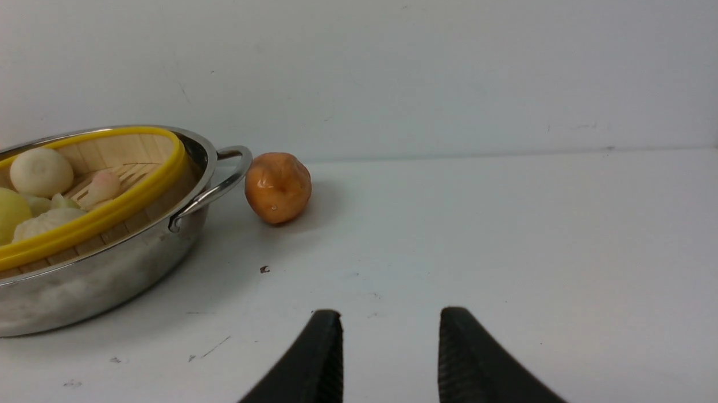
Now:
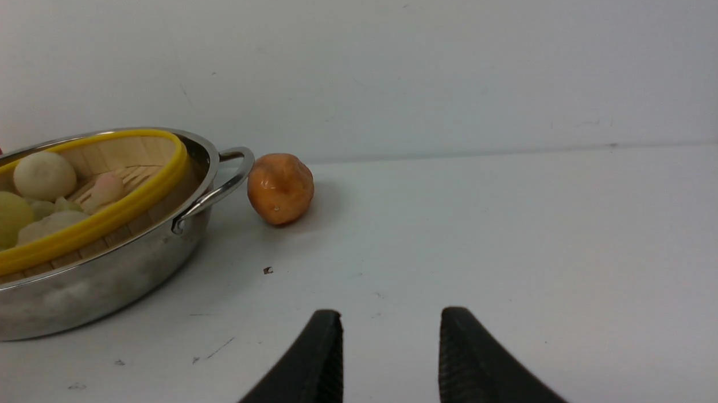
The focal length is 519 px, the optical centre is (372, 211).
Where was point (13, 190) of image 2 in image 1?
[9, 186]
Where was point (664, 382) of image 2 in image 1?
[659, 384]
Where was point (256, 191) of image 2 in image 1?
[254, 189]
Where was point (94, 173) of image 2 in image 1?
[91, 171]
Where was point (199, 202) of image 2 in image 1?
[196, 200]
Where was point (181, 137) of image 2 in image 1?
[179, 135]
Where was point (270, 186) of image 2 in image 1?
[268, 185]
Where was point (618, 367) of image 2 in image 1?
[614, 369]
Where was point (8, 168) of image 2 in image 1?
[5, 164]
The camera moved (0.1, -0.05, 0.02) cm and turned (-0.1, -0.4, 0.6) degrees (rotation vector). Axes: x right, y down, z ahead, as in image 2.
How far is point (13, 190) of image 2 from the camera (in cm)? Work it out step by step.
Same point in image 1: (9, 186)
Lens distortion: small
Corrected for the turn = (9, 186) rotated by (0.1, 0.4, -0.6) degrees = (14, 189)
Disparity in x = 14 − 13 = 1 px, too small to triangulate
Estimated depth ≈ 48.9 cm
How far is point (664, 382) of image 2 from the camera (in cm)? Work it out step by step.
Same point in image 1: (659, 384)
Lens distortion: small
Corrected for the turn = (659, 384) rotated by (0.1, 0.4, -0.6) degrees = (665, 381)
Disparity in x = 665 − 664 = 1 px, too small to triangulate
Estimated depth ≈ 29.6 cm
